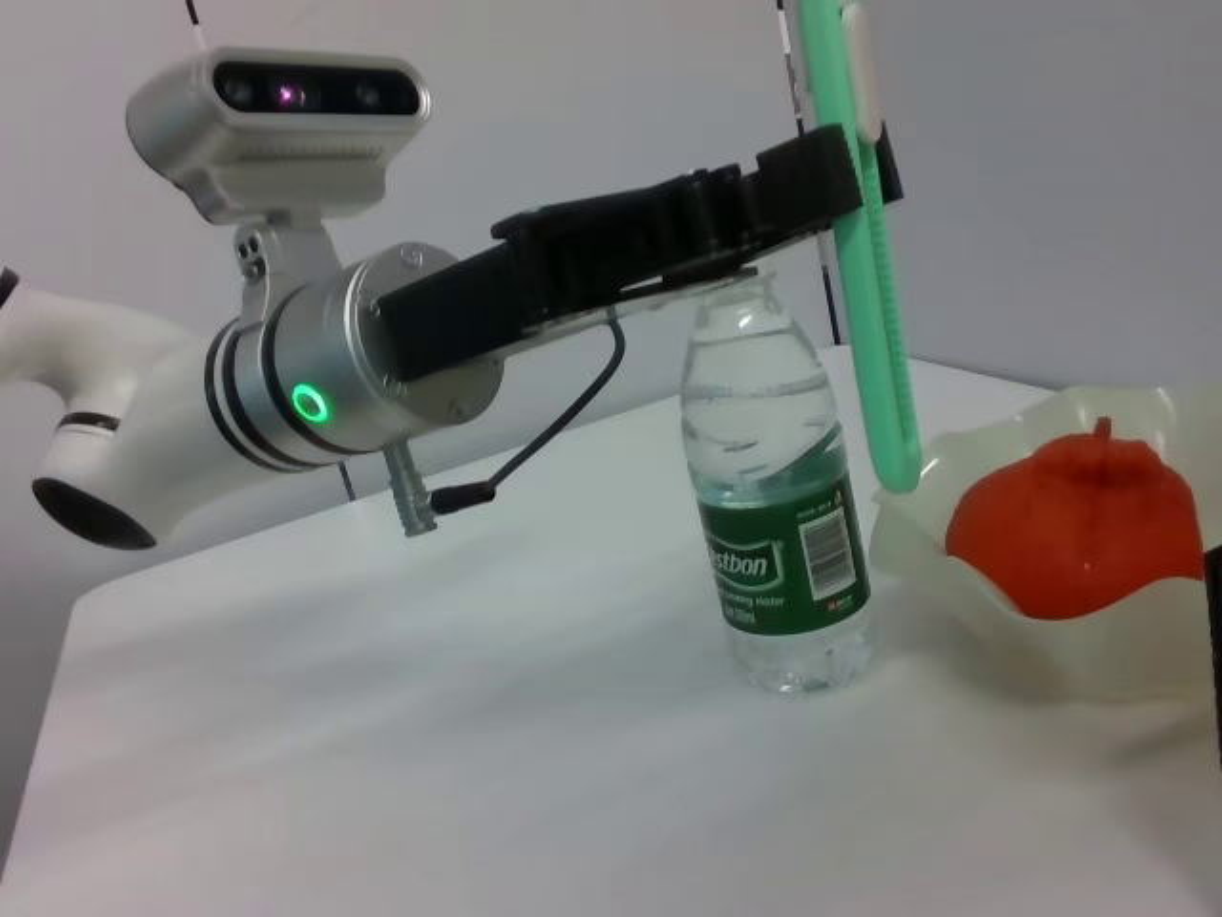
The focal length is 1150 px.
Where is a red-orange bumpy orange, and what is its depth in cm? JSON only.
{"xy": [1068, 526], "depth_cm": 43.0}
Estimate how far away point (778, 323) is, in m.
0.415
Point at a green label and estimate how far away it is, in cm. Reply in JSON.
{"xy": [776, 509], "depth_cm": 41.8}
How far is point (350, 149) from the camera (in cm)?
36.4
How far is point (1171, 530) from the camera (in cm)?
42.3
